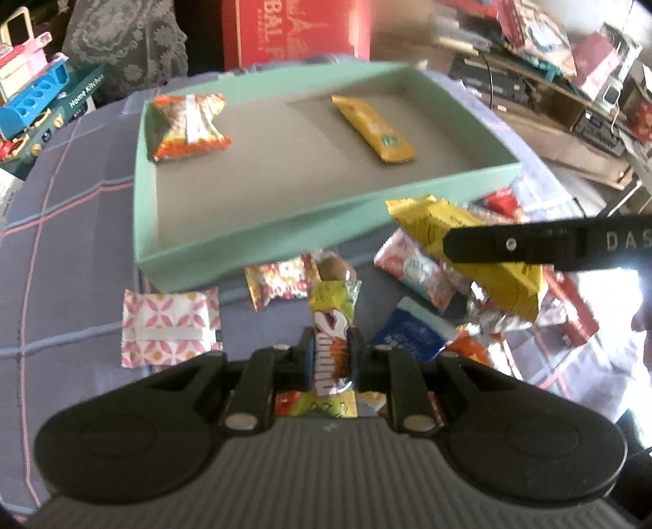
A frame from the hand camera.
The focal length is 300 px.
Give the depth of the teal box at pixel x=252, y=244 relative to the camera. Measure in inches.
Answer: 8.3 inches.
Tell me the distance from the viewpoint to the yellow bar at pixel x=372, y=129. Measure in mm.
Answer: 329 millimeters.
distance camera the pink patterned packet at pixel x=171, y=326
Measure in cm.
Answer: 20.0 centimeters.
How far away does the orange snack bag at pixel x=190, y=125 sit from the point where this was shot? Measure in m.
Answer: 0.261 meters.
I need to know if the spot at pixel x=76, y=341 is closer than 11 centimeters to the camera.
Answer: No.
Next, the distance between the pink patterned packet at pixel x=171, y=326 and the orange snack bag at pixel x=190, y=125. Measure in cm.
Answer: 19.6 centimeters.
